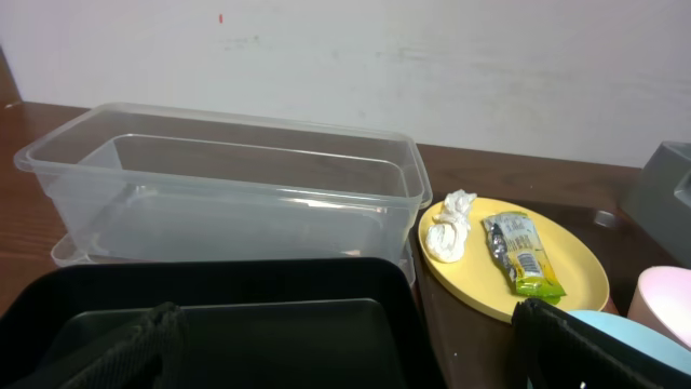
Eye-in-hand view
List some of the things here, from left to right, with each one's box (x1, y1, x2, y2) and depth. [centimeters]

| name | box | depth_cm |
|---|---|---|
| black plastic tray | [0, 258, 444, 388] | 28.8 |
| clear plastic container | [15, 104, 432, 264] | 26.5 |
| clear plastic lid | [15, 104, 432, 207] | 38.6 |
| yellow plate | [418, 198, 609, 322] | 34.3 |
| crumpled white tissue | [425, 190, 477, 263] | 36.0 |
| green snack wrapper | [483, 212, 566, 304] | 35.9 |
| light blue plate | [569, 310, 691, 375] | 24.2 |
| gray plastic box | [621, 142, 691, 267] | 44.1 |
| pink cup | [628, 266, 691, 350] | 31.7 |

